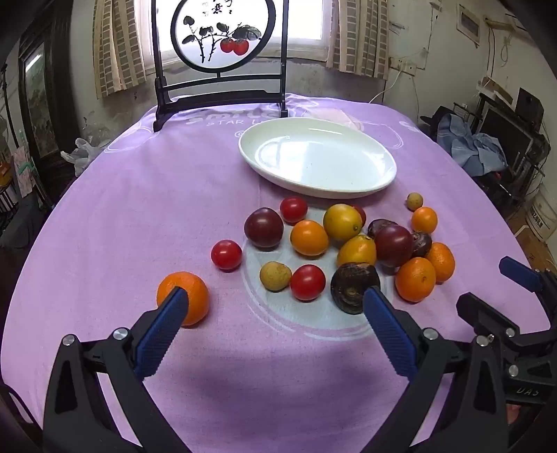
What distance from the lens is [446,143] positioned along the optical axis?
79.6 centimetres

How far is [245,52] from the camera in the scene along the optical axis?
0.38 metres

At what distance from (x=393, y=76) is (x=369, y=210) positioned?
47.57 inches

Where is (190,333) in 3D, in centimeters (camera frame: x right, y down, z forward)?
(-7.2, 8.8, 15.5)

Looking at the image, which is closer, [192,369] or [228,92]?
[192,369]

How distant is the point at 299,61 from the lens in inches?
34.56

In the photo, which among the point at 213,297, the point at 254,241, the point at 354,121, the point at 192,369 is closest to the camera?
the point at 192,369

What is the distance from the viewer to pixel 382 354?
142 millimetres

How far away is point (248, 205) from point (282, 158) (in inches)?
4.58

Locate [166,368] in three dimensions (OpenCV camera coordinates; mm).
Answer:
(-89, 114, 132)

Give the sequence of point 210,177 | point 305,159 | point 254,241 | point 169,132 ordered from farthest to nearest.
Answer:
point 169,132 → point 305,159 → point 210,177 → point 254,241

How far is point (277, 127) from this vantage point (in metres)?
0.38

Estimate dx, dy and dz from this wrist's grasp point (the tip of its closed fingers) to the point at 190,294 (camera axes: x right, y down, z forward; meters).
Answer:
(-0.065, 0.015, 0.019)

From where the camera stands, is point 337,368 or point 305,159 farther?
point 305,159

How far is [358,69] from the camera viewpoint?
74.7cm

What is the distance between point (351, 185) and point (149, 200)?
29.1 cm

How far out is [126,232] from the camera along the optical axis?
0.23 meters

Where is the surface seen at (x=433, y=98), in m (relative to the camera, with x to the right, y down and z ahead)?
(1.044, -0.862, 0.916)

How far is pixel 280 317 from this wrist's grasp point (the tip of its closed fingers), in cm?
5.6

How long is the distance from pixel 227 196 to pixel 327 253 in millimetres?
146

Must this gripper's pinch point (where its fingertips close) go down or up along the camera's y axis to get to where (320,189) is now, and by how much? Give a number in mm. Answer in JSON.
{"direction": "up", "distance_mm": 79}

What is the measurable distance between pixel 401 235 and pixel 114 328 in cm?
28.8

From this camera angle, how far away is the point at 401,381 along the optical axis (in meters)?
0.12

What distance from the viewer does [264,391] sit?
0.416ft

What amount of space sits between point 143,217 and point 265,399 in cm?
25.2

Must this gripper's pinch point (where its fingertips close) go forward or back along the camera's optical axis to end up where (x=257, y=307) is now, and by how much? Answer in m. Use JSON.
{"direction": "forward", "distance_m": 0.045}

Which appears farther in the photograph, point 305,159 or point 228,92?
point 228,92
